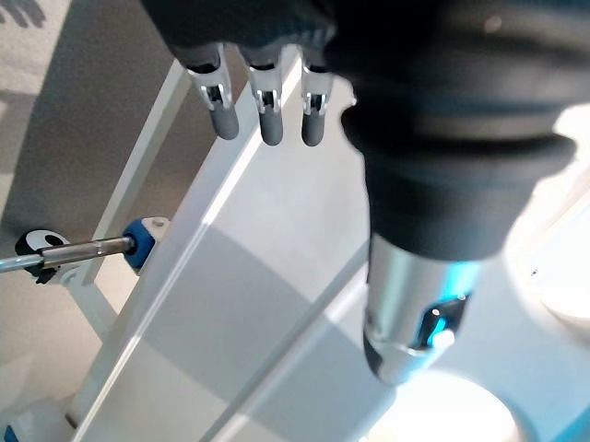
[request] Which is at a greater distance from the camera, point 268,137 or point 497,225? Return JSON.
[reply] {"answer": "point 268,137"}
[request] Which is at a greater distance from the camera, point 353,159 or point 477,305? Return JSON.
[reply] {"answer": "point 353,159"}
[request] Need depth of point 573,310 from the camera. Measure in cm. Return JSON.
[reply] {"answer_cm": 16.2}
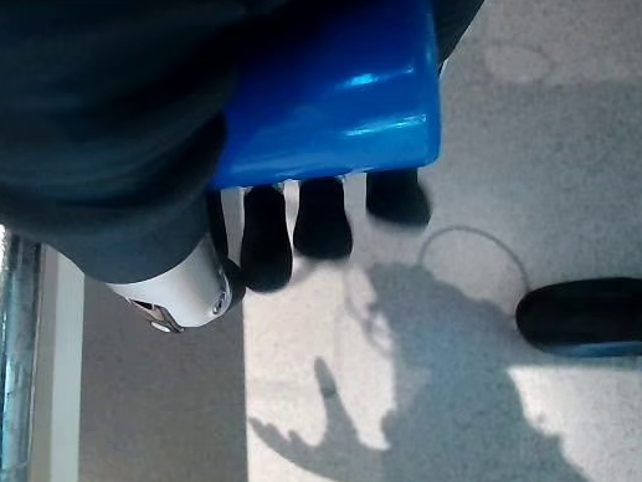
[request] Which is at a greater distance from the camera, point 335,123 or point 497,473? Return JSON.
[reply] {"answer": "point 497,473"}
[request] Which is at a greater distance from the camera, point 189,102 or point 414,148? Return JSON.
[reply] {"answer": "point 414,148"}
[request] Need depth of point 553,352 from the camera. Measure in cm. Return JSON.
[reply] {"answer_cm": 43.5}
